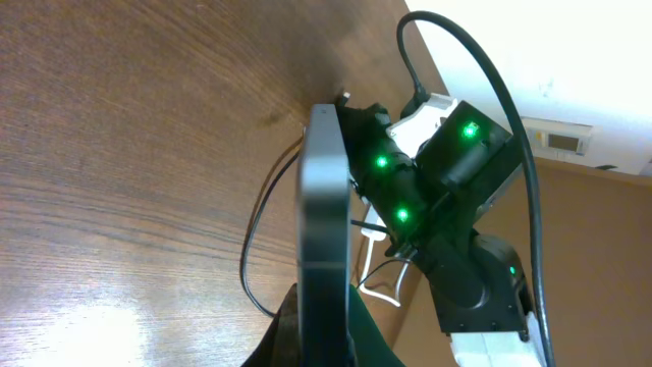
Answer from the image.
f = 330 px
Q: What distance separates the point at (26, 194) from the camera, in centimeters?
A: About 21.5 cm.
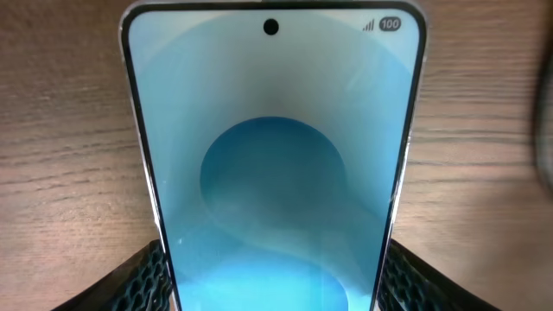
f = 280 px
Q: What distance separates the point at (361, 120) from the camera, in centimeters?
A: About 7.4 cm.
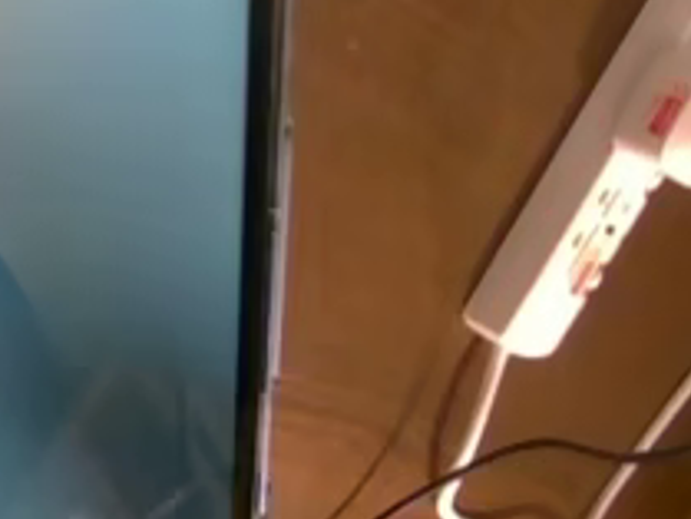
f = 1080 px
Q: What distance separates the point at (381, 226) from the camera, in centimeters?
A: About 46.7 cm.
